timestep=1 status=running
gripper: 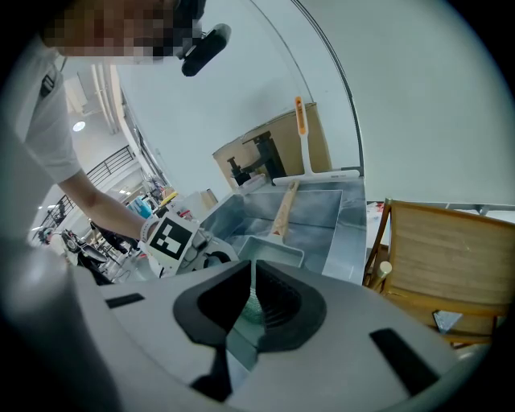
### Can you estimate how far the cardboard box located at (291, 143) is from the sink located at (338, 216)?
Going straight from the sink located at (338, 216) to the cardboard box located at (291, 143) covers 29 centimetres.

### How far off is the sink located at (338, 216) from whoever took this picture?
Relative to the camera, the sink located at (338, 216) sits at a depth of 19 centimetres.

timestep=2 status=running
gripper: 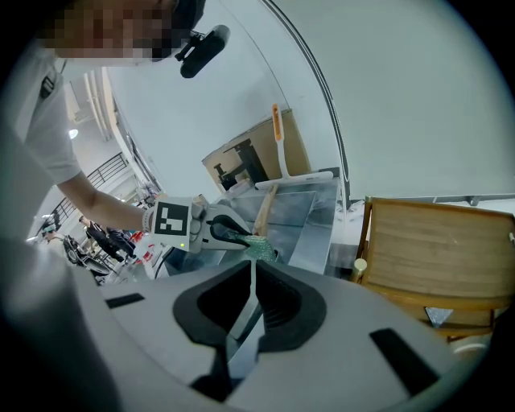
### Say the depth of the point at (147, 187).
In this image, the depth of the point at (147, 187) is roughly 325 centimetres.

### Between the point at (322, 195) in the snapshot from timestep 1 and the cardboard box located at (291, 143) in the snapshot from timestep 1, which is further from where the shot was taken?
Of the cardboard box located at (291, 143) in the snapshot from timestep 1 and the point at (322, 195) in the snapshot from timestep 1, the one sitting further away is the cardboard box located at (291, 143) in the snapshot from timestep 1.

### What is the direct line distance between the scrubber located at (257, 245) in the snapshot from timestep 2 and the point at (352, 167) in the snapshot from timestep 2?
The actual distance between the scrubber located at (257, 245) in the snapshot from timestep 2 and the point at (352, 167) in the snapshot from timestep 2 is close to 57 centimetres.

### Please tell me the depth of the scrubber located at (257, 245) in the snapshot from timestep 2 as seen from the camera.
The range from the camera to the scrubber located at (257, 245) in the snapshot from timestep 2 is 24 centimetres.

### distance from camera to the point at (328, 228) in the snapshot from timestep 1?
The distance between the camera and the point at (328, 228) in the snapshot from timestep 1 comes out to 33 centimetres.

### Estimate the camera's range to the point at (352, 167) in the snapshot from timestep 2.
Seen from the camera, the point at (352, 167) in the snapshot from timestep 2 lies at a depth of 48 centimetres.

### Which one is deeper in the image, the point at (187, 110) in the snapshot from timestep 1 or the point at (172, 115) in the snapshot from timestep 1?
Of the pair the point at (172, 115) in the snapshot from timestep 1 and the point at (187, 110) in the snapshot from timestep 1, the one farther out is the point at (172, 115) in the snapshot from timestep 1.

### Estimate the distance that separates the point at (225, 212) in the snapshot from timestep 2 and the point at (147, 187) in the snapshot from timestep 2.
The point at (147, 187) in the snapshot from timestep 2 lies at a distance from the point at (225, 212) in the snapshot from timestep 2 of about 476 centimetres.

